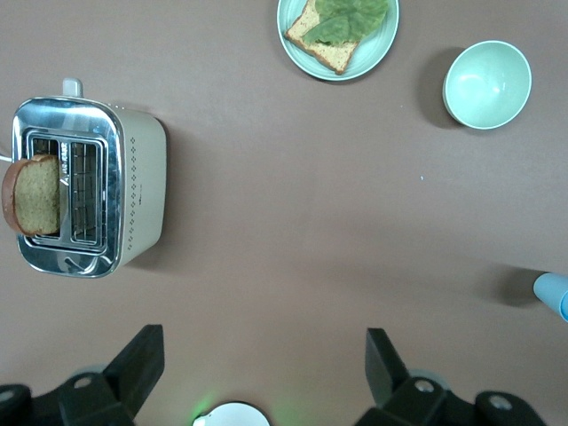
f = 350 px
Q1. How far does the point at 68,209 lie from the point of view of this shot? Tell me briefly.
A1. Around 0.478 m.

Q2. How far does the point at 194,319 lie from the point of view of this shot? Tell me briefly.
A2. Around 0.693 m.

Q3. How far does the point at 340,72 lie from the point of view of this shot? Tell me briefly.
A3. Around 0.579 m.

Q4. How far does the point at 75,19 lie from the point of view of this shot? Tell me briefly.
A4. Around 0.593 m.

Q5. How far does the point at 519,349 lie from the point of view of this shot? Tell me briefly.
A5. Around 0.684 m.

